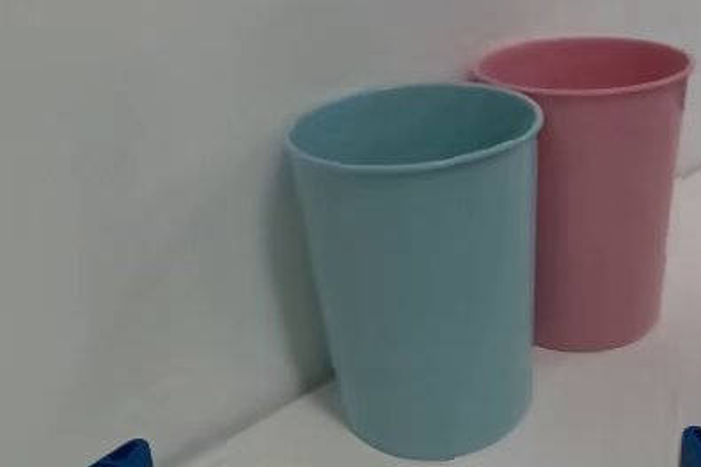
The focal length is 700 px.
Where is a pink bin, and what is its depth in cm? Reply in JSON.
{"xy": [602, 203], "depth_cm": 51.2}
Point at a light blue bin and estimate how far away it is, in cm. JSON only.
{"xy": [426, 290], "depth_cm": 42.2}
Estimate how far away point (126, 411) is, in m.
0.473
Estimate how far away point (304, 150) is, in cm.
46.7
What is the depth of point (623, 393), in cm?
54.2
